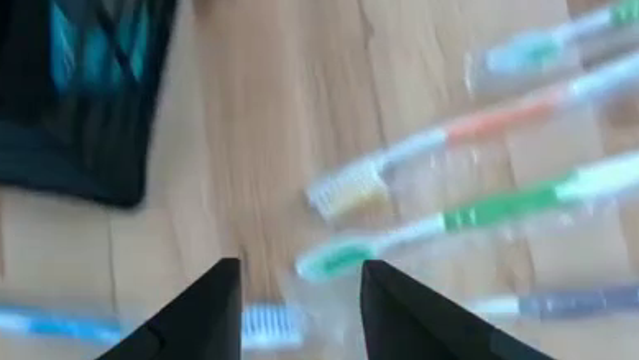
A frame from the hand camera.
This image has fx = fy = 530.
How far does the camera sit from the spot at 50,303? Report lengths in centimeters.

20 centimeters.

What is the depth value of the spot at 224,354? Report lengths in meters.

0.08 meters.

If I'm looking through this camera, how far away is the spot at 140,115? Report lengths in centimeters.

20 centimeters.

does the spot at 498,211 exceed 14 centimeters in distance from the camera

Yep.

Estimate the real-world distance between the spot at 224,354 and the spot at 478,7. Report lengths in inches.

9 inches.

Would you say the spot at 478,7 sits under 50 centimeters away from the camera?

Yep.

